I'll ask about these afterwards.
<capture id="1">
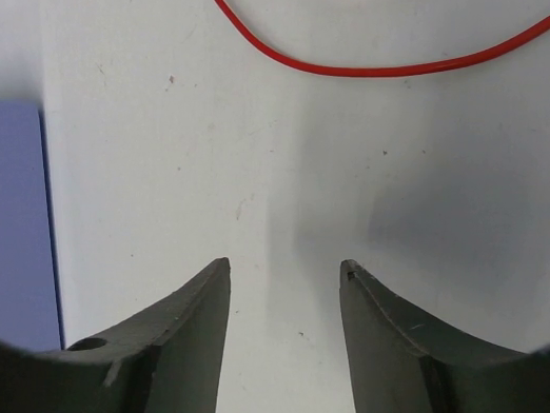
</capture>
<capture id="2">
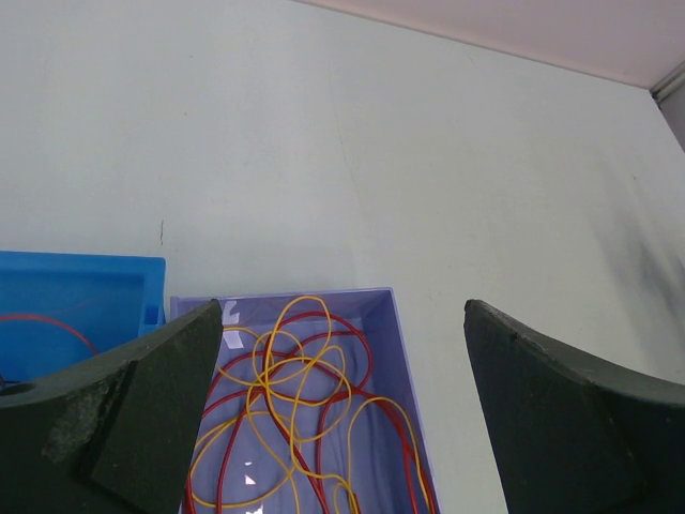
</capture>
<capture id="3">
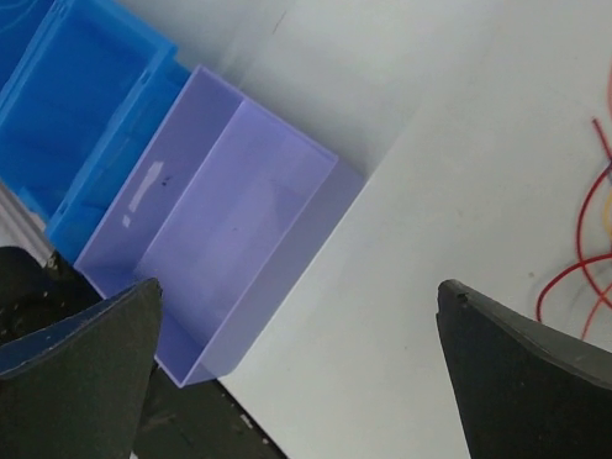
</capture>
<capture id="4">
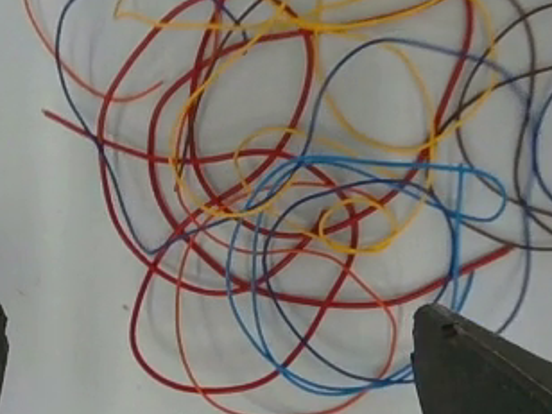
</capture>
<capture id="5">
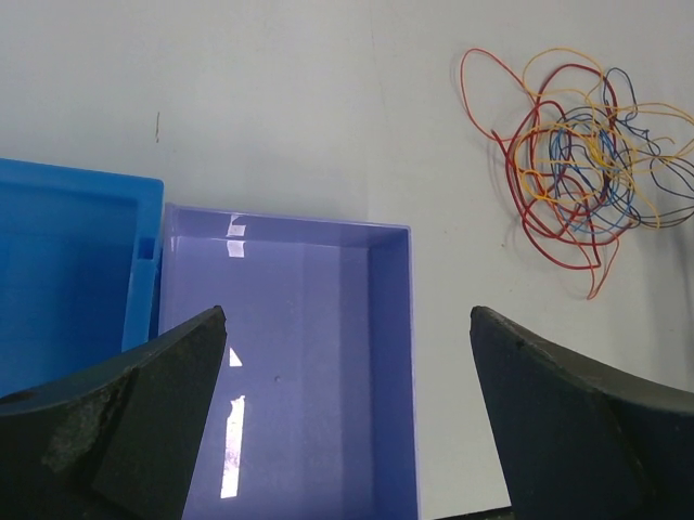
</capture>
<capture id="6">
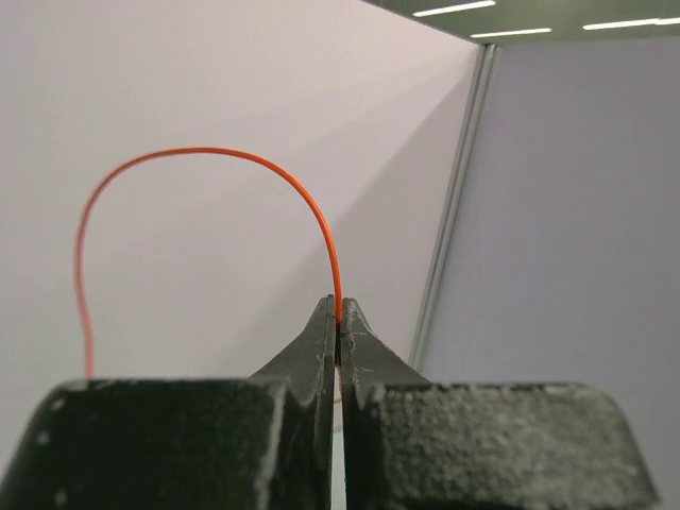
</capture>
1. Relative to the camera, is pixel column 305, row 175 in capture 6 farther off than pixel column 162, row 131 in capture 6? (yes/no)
yes
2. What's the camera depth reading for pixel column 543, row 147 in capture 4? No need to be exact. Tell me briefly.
Depth: 34 centimetres.
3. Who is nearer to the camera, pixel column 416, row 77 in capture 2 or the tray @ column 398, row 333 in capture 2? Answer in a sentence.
The tray @ column 398, row 333 in capture 2 is closer.
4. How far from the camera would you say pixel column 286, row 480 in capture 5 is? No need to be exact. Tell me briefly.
Approximately 32 centimetres.
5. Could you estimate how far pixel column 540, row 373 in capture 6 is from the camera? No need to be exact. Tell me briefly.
Somewhere near 85 centimetres.
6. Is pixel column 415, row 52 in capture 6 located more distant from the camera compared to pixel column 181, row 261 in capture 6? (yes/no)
yes
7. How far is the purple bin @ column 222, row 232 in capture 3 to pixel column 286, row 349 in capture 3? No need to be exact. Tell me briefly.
Roughly 13 centimetres.
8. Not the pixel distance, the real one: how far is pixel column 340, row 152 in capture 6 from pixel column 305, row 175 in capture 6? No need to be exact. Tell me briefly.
roughly 8 centimetres
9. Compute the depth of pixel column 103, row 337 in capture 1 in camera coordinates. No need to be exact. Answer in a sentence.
That's 8 centimetres.
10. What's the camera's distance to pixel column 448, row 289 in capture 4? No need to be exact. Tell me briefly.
Around 35 centimetres.
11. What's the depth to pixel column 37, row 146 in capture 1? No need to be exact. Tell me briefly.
Roughly 31 centimetres from the viewpoint.
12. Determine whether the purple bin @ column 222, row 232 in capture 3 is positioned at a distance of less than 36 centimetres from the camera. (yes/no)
no
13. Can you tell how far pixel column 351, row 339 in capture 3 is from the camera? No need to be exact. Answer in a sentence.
The camera is 41 centimetres from pixel column 351, row 339 in capture 3.
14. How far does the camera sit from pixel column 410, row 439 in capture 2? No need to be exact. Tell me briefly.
31 centimetres from the camera.
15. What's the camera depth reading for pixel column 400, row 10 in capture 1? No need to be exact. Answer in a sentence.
It's roughly 14 centimetres from the lens.
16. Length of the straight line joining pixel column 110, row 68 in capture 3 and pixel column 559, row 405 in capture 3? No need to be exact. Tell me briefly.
About 55 centimetres apart.
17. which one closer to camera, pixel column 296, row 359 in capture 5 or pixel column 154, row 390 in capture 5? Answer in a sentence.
It looks like pixel column 154, row 390 in capture 5 is nearer.
